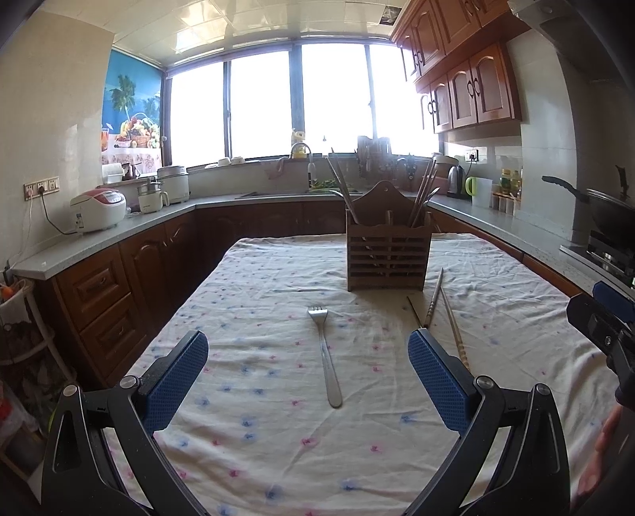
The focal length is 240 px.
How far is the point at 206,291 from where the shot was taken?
43.0 cm

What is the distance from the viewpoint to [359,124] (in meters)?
1.862

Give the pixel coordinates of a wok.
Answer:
(611, 210)

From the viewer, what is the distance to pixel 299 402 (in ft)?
0.683

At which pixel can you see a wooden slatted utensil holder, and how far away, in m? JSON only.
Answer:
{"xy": [387, 254], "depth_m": 0.388}

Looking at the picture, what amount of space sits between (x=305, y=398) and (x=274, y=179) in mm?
1871

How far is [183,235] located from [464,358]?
1.479m

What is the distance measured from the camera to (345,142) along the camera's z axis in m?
1.919

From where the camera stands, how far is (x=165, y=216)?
3.780ft

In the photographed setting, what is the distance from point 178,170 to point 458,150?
2249mm

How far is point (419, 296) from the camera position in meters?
0.382

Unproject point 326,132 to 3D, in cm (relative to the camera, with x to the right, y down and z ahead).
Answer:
(17.7, -110.2, 191.0)

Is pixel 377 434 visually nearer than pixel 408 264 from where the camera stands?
Yes

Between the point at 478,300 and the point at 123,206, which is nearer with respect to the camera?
the point at 478,300

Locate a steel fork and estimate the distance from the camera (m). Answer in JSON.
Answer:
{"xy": [328, 353], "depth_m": 0.273}

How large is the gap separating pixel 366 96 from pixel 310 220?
1353mm

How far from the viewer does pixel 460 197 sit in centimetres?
134.5

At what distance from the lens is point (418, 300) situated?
0.371 meters

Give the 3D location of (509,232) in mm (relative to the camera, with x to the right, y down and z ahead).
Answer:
(647, -91, 575)

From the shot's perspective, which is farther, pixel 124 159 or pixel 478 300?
pixel 124 159
